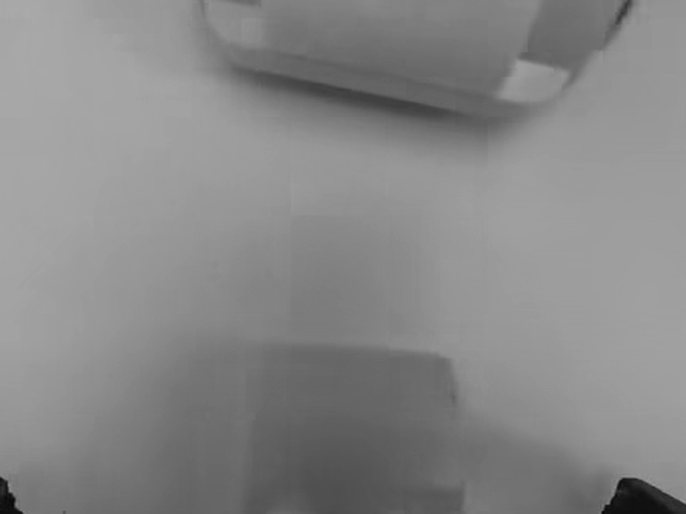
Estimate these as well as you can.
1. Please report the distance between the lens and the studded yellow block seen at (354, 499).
~3.1 inches
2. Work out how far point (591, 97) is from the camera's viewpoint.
~4.2 inches
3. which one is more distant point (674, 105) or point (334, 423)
Point (674, 105)
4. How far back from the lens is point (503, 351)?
~4.1 inches
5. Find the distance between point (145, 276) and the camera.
~4.0 inches
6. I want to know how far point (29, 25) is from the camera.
~4.0 inches
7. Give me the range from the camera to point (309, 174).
~4.1 inches
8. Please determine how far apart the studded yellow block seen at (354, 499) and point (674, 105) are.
~3.3 inches
